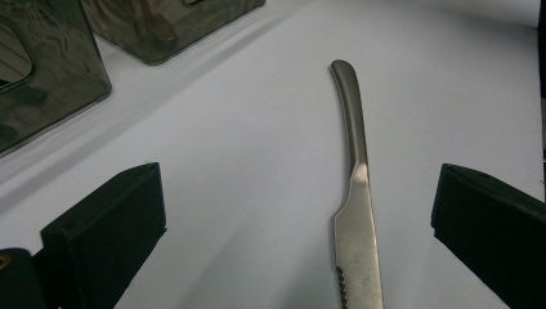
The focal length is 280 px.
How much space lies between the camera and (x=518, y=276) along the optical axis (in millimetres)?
62

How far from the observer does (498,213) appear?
6.5 cm

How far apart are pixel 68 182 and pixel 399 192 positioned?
0.178m

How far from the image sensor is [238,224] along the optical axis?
0.137 m

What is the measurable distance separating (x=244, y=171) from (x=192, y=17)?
0.425 feet

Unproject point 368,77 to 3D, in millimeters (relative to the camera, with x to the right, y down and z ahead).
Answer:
(78, -63, 228)

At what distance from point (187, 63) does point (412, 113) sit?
0.172 meters

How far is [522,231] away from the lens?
0.061 meters

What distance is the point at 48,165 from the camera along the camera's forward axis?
144mm

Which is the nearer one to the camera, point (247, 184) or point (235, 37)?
point (247, 184)

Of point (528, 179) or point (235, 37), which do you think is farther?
point (235, 37)

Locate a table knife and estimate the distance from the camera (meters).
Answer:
(356, 213), 0.147 meters

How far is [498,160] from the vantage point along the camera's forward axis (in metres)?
0.188

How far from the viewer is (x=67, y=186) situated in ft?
0.454

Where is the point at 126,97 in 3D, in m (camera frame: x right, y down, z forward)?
(-0.095, -0.038, 0.182)

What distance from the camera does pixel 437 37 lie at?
0.286 meters

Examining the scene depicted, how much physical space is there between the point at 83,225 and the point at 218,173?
9.7cm
